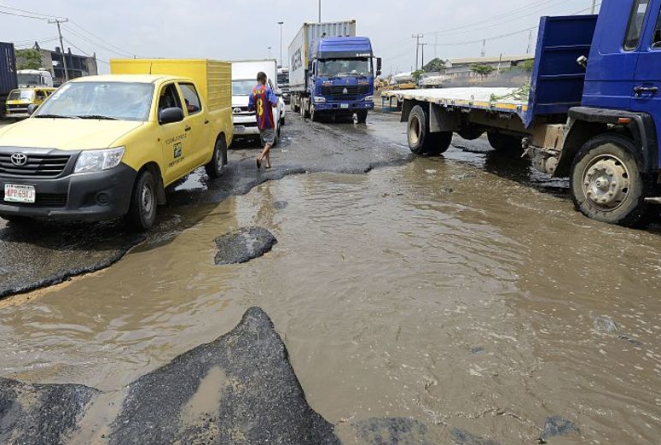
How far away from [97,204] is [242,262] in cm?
157

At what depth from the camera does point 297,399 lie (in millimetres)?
2831

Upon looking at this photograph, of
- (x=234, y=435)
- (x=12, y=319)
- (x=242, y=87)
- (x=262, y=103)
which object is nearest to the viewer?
(x=234, y=435)

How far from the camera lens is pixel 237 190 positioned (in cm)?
820

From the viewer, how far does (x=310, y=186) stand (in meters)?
8.57

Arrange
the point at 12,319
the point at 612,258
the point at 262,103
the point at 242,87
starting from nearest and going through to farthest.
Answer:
the point at 12,319, the point at 612,258, the point at 262,103, the point at 242,87

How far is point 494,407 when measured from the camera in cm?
276

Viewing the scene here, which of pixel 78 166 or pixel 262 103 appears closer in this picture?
pixel 78 166

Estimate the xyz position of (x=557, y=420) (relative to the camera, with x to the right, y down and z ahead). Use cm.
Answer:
(120, 105, 264)

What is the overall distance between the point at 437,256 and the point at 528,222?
190cm

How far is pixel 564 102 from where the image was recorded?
7185 mm

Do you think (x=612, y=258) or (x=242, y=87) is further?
(x=242, y=87)

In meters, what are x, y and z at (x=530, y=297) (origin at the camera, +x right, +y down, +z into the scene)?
(1.64, 0.62, 4.15)

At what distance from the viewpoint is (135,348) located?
345 centimetres

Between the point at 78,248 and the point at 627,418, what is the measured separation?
496 cm

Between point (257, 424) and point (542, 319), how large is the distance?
7.48 feet

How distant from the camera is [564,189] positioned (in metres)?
8.31

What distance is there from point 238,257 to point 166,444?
273 centimetres

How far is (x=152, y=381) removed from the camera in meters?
3.04

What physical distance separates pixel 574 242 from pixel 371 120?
1752 centimetres

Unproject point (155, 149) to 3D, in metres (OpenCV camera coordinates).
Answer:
(-2.02, -0.83, 6.08)

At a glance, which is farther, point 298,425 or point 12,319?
point 12,319

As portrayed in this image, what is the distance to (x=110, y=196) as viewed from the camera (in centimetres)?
525
